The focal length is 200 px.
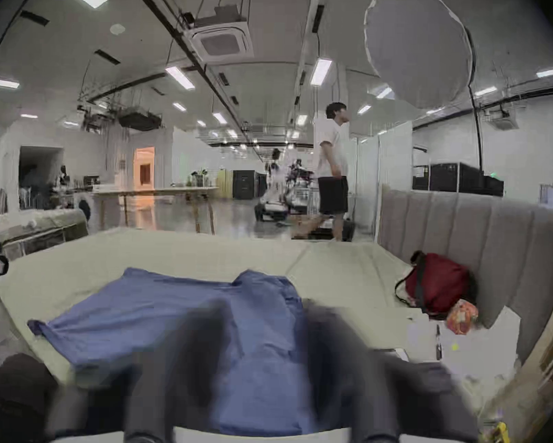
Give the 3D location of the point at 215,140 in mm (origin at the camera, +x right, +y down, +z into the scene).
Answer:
(-2833, -3858, 8404)

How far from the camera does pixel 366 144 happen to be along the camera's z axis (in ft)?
11.53

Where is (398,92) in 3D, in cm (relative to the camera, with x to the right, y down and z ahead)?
(87.1, -89.3, 99.3)

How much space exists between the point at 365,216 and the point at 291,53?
213.39 inches

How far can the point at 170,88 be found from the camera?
6195 millimetres

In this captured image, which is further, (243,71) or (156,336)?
(243,71)

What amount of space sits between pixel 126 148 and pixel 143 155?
94.5cm

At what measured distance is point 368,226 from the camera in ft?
11.53

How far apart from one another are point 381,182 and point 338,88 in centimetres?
438.3

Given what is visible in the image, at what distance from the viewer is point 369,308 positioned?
0.49 m

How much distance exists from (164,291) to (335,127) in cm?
210.9

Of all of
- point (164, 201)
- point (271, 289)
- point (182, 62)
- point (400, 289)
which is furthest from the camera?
point (164, 201)

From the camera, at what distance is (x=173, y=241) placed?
41.57 inches

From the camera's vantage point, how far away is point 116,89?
334.0cm

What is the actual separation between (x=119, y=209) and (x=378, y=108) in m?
9.88

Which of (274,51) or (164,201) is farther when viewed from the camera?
(164,201)

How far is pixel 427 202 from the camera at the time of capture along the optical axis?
2.209 ft

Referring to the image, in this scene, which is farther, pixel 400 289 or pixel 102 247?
pixel 102 247

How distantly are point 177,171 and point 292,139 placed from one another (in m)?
5.39

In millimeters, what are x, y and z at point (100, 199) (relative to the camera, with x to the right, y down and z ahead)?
(-2506, -311, 2008)

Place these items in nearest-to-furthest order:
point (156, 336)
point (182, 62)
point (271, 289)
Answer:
point (156, 336), point (271, 289), point (182, 62)

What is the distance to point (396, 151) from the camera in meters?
2.48

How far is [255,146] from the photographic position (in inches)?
337.64
